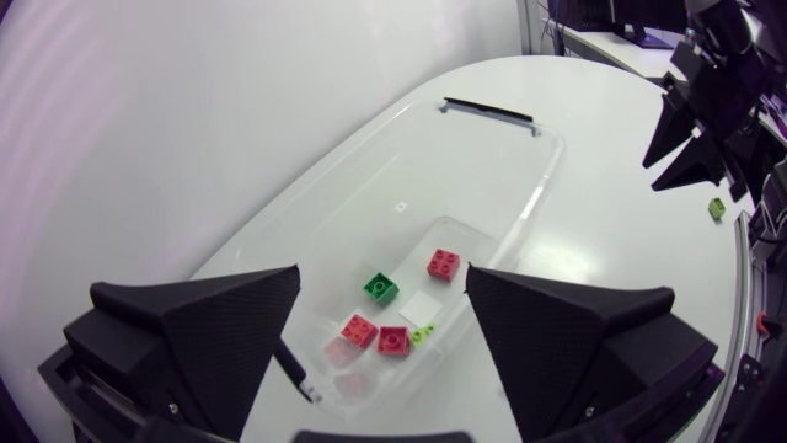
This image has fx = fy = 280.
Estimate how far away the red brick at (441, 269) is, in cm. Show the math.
Physical size ≈ 3.9 cm
Endpoints: (438, 280), (447, 251)
Size in pixels = √((447 - 438)² + (280 - 251)²) = 30 px
Distance from the camera = focal length · physical size / size in pixels = 280 · 3.9 / 30 = 36.4 cm
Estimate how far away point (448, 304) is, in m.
0.317
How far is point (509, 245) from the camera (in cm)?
15.9
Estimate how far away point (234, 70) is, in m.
0.429
